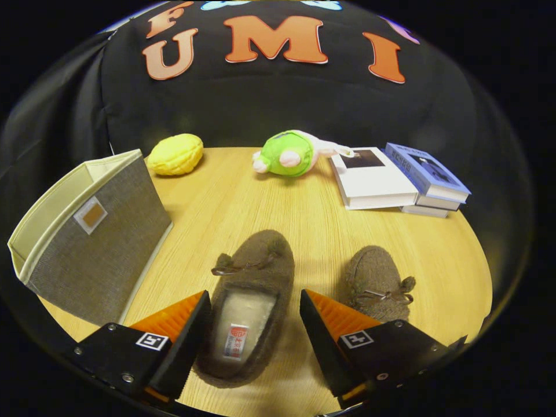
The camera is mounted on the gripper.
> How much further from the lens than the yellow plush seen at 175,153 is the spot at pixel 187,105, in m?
0.164 m.
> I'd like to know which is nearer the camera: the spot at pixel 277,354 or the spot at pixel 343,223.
The spot at pixel 277,354.
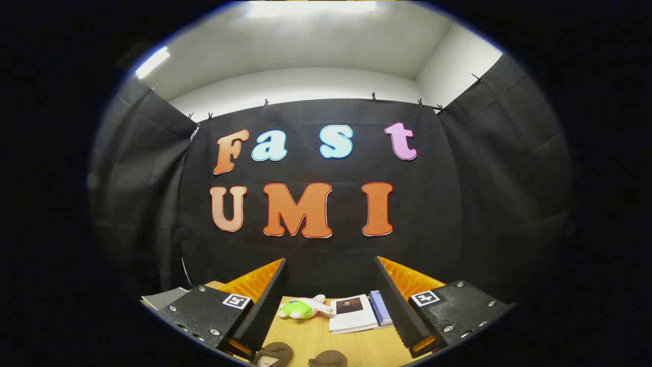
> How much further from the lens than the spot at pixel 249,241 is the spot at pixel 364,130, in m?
0.137 m.
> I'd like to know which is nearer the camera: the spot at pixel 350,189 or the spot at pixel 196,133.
The spot at pixel 350,189.
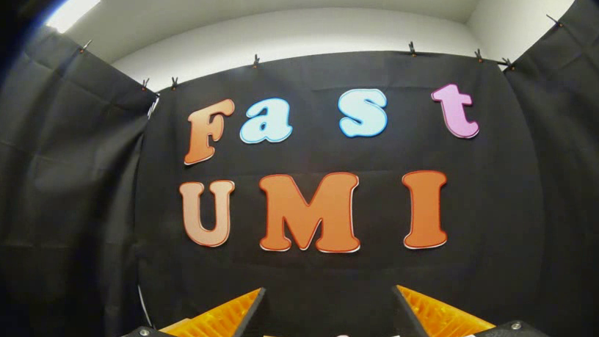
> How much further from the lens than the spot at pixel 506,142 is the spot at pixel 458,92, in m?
0.139 m.
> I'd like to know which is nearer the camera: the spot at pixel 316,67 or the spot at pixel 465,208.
The spot at pixel 465,208.
